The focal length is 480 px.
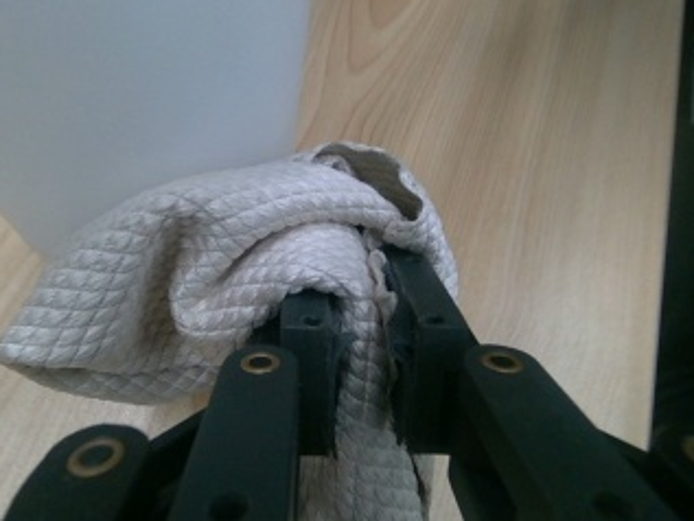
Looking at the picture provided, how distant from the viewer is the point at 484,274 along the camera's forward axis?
0.555ft

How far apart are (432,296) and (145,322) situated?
0.182ft

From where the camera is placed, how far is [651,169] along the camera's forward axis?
202 millimetres

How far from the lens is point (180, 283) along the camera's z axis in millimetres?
90

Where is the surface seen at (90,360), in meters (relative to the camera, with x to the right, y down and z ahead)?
(-0.047, 0.018, 0.083)

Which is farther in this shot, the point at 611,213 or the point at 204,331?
the point at 611,213

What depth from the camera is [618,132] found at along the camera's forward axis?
206 mm

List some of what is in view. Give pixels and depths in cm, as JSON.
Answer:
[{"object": "quilted cloth", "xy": [202, 270], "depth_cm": 8.8}]

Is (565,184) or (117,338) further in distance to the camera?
(565,184)

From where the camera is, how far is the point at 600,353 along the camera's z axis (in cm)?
16.6

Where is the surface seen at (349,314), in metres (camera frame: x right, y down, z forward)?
(0.000, 0.010, 0.088)

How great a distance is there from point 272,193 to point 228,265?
0.053 ft

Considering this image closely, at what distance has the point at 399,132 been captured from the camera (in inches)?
7.33

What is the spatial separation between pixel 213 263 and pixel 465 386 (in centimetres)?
4.8

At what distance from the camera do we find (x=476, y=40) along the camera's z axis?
0.21 metres

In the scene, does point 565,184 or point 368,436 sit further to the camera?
point 565,184

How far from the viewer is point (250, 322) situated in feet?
0.29

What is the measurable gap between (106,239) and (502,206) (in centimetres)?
14.3
